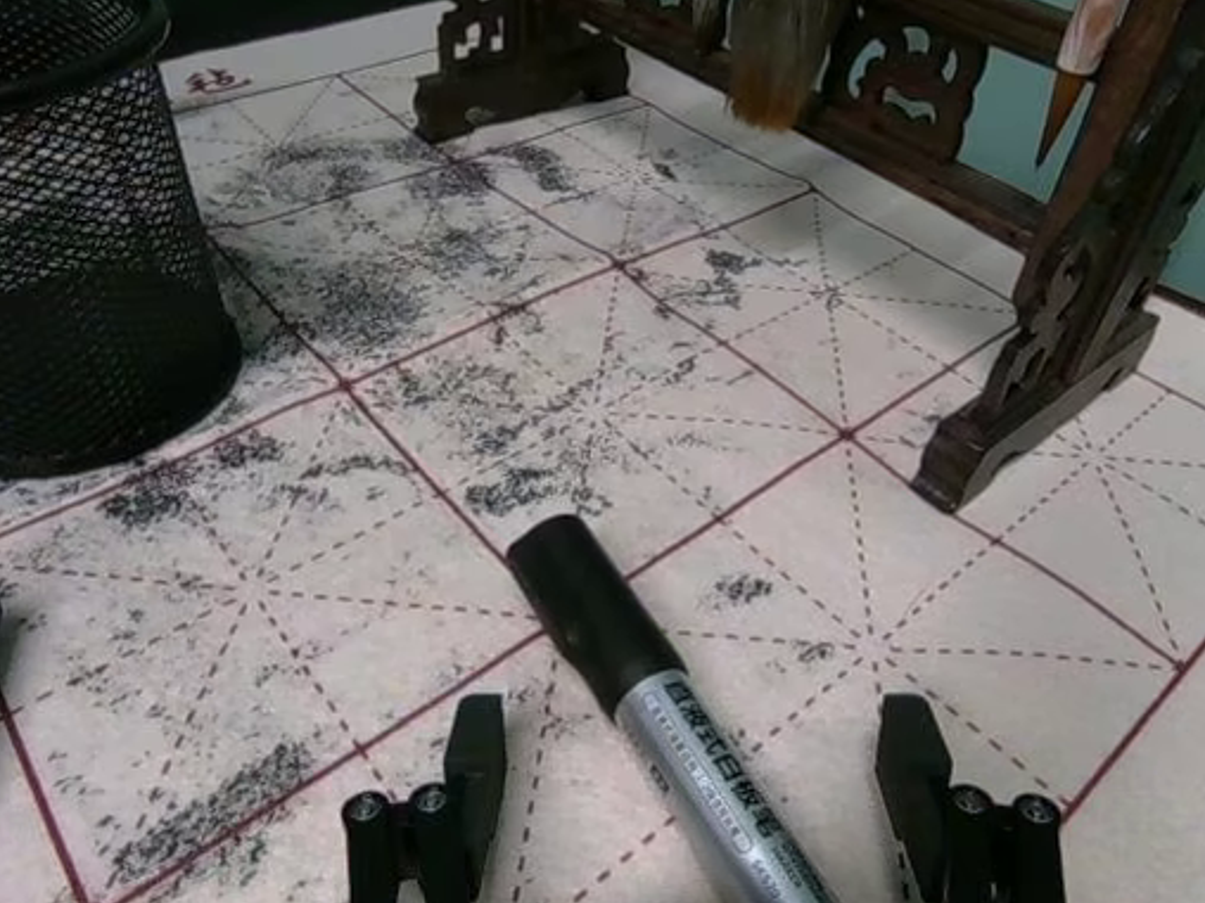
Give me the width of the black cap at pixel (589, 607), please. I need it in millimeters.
19 mm
